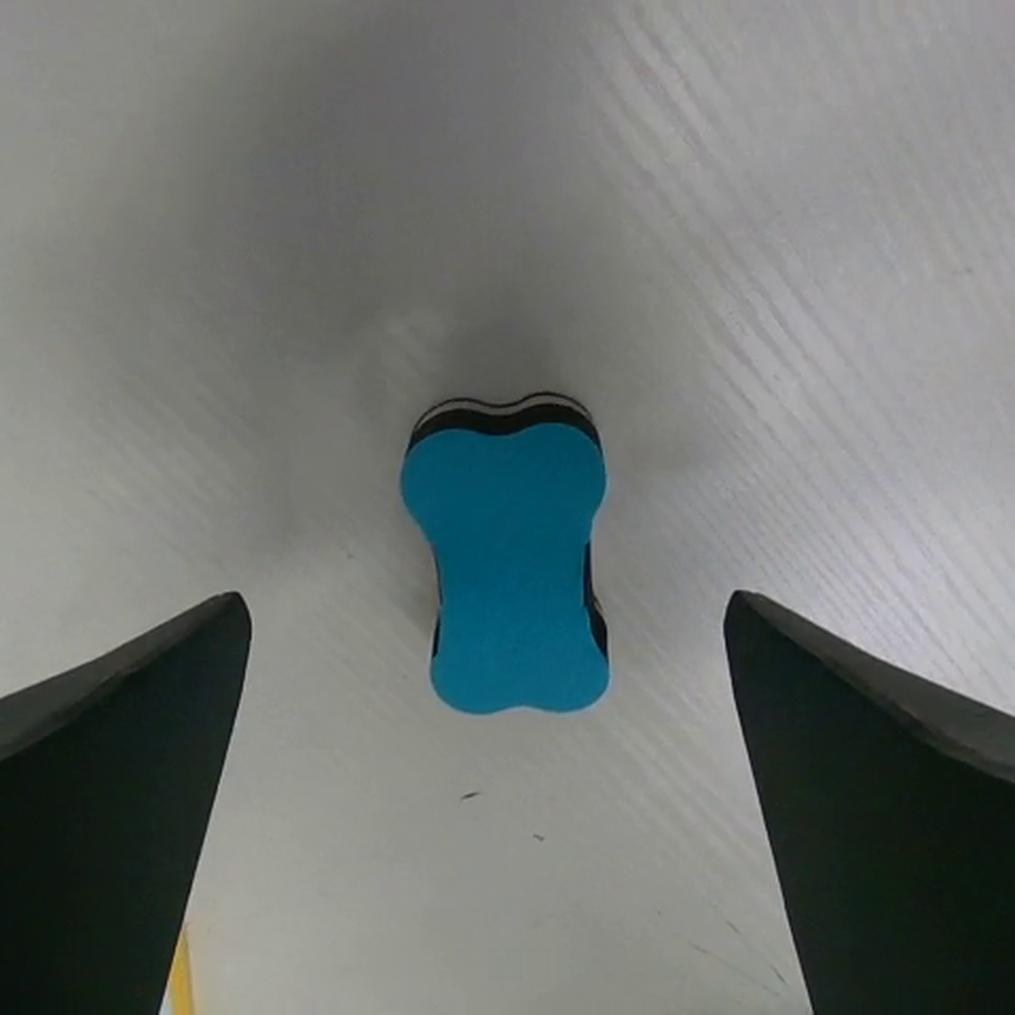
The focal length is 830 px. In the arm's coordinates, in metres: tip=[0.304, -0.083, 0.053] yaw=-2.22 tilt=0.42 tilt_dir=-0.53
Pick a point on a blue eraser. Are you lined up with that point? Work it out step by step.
Blue eraser: at (504, 481)
Spot straight below the gripper: (489, 559)
Offset right in the picture ≈ 0.003 m
Offset up in the picture ≈ 0.017 m
Picture right, in the arm's axes = (cos(yaw), sin(yaw)) = (cos(-2.22), sin(-2.22)) = (-0.605, -0.797)
Picture up, in the arm's axes = (-sin(yaw), cos(yaw)) = (0.797, -0.605)
Move = offset right * picture right + offset up * picture up = 0.003 * (-0.605, -0.797) + 0.017 * (0.797, -0.605) = (0.012, -0.013) m
New position = tip + move = (0.304, -0.083) + (0.012, -0.013) = (0.316, -0.096) m
Distance to move = sqrt(0.012^2 + (-0.013)^2) = 0.018 m
Lined up (within 0.02 m)? 0.018 < 0.02, so yes
